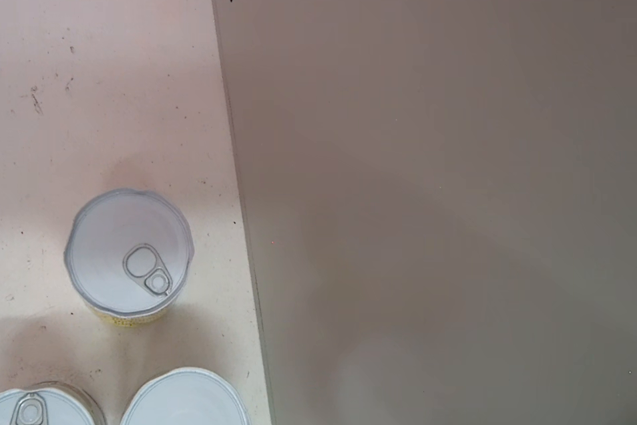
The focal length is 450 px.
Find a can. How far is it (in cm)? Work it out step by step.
Position in the image: (129, 249)
Edge pixels: (110, 321), (146, 191)
Size in the image = √((146 - 110)² + (321 - 191)²) = 135 px
Real size ≈ 7.6 cm
Distance from the camera = focal length × real size / size in the image = 450 × 7.6 / 135 = 25.3 cm
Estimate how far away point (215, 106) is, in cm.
38.0
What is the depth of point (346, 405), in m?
0.208
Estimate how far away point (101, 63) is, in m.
0.363
